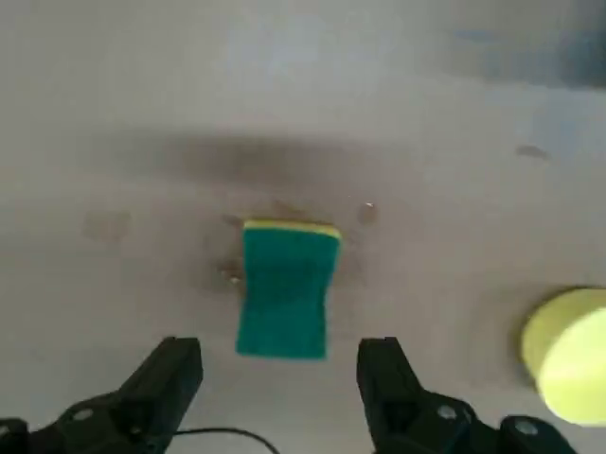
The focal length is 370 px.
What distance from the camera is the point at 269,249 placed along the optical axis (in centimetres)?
26.4

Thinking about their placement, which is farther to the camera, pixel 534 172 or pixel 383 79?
pixel 534 172

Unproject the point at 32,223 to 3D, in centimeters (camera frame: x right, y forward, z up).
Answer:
(-20.4, 27.1, 0.5)

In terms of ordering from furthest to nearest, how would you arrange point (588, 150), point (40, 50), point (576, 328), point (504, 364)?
point (504, 364) > point (576, 328) > point (588, 150) > point (40, 50)

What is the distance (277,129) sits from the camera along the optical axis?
26.1cm

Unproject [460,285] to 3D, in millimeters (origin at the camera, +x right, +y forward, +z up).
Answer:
(132, 312, -47)

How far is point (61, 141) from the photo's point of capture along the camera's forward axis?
0.253 metres

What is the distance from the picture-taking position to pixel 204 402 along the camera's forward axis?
336mm

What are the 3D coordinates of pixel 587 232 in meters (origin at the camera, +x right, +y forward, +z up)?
(0.236, 0.304, -0.001)

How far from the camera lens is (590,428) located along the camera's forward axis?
379 millimetres

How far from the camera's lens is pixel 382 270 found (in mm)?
303

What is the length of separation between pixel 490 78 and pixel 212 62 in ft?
0.637

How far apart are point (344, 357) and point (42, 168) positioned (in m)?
0.282

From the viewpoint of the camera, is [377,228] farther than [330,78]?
Yes

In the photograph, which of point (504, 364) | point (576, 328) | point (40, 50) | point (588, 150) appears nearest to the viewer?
point (40, 50)

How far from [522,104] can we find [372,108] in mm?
111

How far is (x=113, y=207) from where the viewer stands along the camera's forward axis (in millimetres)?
271

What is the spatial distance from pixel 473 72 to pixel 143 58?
0.226 m

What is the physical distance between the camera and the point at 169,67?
0.243 metres

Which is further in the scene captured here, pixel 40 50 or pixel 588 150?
pixel 588 150

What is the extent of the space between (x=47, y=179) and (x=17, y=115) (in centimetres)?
4.5

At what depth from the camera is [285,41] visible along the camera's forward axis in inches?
9.54

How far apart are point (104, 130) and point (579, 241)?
384 millimetres
